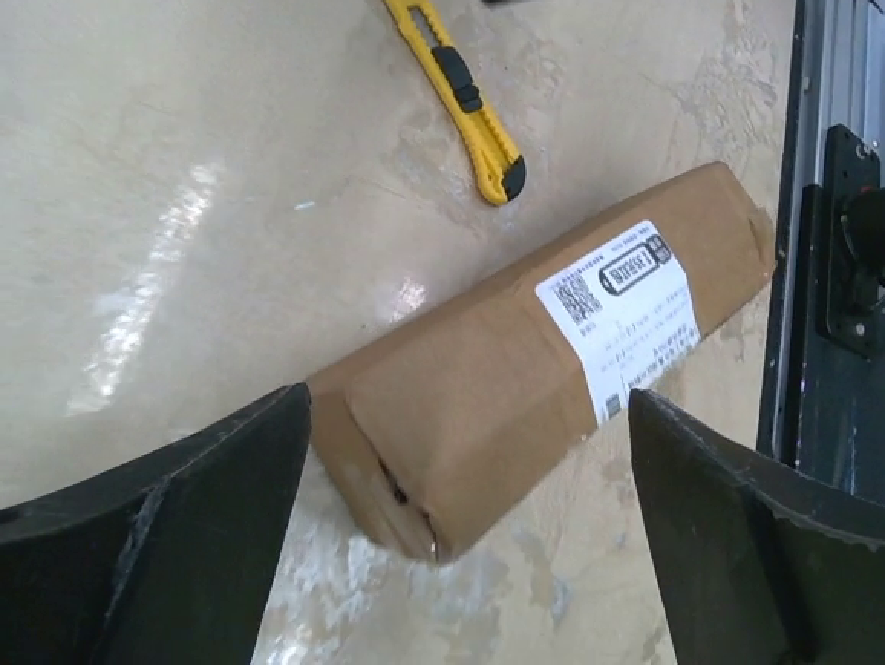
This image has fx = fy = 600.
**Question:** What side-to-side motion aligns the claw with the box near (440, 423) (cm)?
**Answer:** 1.1 centimeters to the left

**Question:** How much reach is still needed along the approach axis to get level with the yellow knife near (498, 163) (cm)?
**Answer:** 18.7 centimeters

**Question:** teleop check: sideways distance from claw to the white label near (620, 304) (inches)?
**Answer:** 2.3 inches to the right

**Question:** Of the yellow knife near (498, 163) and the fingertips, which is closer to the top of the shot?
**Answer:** the yellow knife near (498, 163)

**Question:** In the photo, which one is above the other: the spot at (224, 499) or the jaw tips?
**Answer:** the jaw tips

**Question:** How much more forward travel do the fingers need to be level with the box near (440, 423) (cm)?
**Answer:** 2.0 centimeters

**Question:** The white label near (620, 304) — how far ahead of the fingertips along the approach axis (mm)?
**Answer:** 80 millimeters

